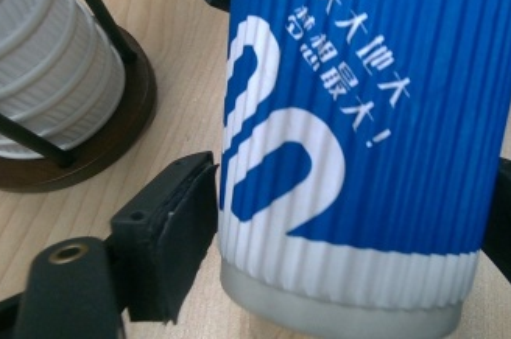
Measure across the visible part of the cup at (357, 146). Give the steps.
Real size ≈ 5.1 cm
Endpoints: (224, 138), (497, 156)
Size in pixels = √((497 - 224)² + (156 - 138)²) = 274 px
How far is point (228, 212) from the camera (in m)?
0.07
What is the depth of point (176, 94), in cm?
19.2
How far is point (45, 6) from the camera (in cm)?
12.3
